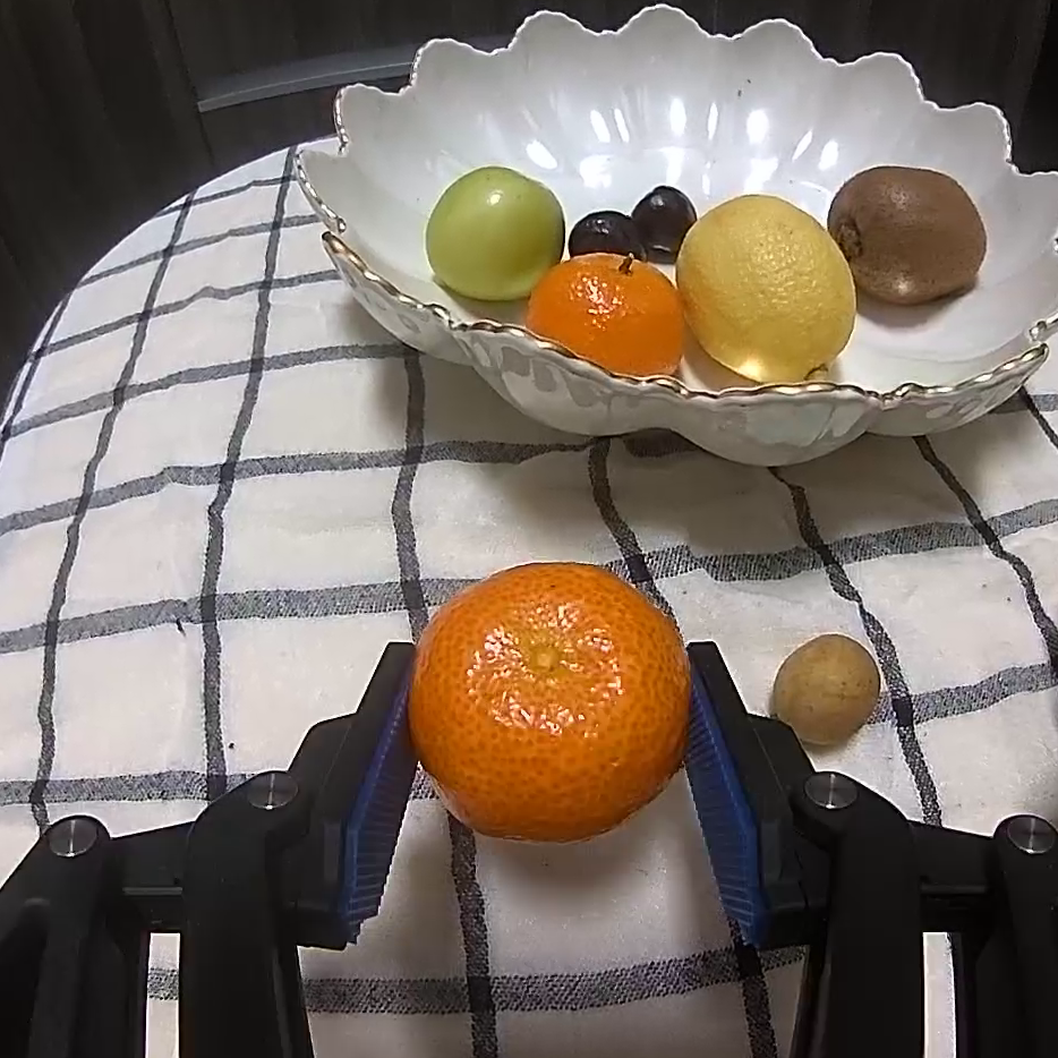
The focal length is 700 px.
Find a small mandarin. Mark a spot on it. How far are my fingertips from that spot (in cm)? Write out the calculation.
Where the fingertips would meet: at (548, 665), depth ≈ 13.1 cm
Small mandarin: at (605, 314), depth ≈ 19.0 cm
Forward = object depth − fingertip depth = 19.0 − 13.1 = 5.9 cm
Right of the fingertips ≈ 1.6 cm
Down from the fingertips ≈ -8.2 cm
Total distance = √(forward² + right² + down²) = √(5.9² + 1.6² + (-8.2)²) = 10.2 cm
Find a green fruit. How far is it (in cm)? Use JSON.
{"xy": [494, 235], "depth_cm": 21.7}
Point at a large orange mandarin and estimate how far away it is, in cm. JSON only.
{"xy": [547, 698], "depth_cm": 9.2}
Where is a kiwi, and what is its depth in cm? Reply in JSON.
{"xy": [905, 235], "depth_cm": 21.0}
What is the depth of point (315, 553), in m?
0.193
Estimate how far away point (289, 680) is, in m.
0.168
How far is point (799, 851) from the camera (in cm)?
6.7
